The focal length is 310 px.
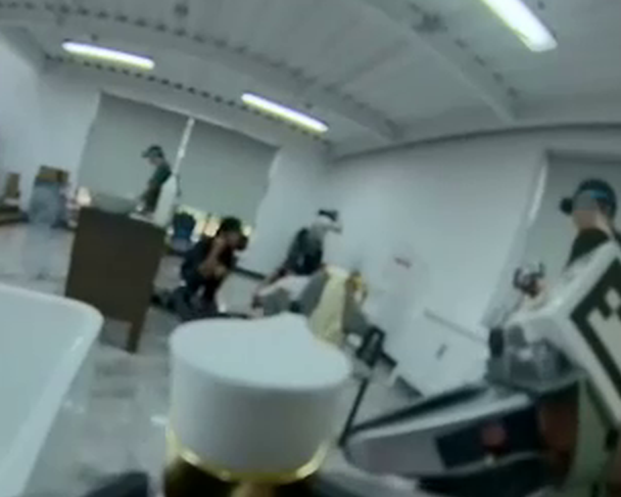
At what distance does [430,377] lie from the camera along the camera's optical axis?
2358 millimetres

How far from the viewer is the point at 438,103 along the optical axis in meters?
3.536

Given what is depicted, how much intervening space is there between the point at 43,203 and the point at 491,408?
5.488 m

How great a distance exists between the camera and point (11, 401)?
456mm

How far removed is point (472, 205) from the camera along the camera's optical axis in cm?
321.2

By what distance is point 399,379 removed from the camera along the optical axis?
9.523ft

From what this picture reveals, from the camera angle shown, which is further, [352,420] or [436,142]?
[436,142]

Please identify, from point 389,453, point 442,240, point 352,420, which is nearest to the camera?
point 389,453

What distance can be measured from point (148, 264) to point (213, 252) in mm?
1079

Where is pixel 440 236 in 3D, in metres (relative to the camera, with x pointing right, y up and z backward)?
(1.394, 0.160, -3.446)

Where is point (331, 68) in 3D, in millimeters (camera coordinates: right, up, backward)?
(319, 2051, -3537)

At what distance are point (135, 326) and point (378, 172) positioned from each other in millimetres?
4155

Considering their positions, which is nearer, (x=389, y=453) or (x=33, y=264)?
(x=389, y=453)

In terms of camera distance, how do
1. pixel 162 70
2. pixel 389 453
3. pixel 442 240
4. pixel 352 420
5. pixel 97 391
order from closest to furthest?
pixel 389 453, pixel 97 391, pixel 352 420, pixel 442 240, pixel 162 70

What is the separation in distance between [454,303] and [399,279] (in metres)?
0.696

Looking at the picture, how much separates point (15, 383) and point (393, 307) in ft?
11.319

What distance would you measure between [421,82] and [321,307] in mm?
2831

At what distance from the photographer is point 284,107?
406.4 cm

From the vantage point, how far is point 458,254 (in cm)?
316.5

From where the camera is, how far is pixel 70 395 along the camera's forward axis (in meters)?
0.349

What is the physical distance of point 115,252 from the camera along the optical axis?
1343 mm

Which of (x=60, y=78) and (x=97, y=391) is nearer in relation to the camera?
(x=97, y=391)

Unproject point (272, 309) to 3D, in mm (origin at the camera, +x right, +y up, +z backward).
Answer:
(-263, -438, -2202)
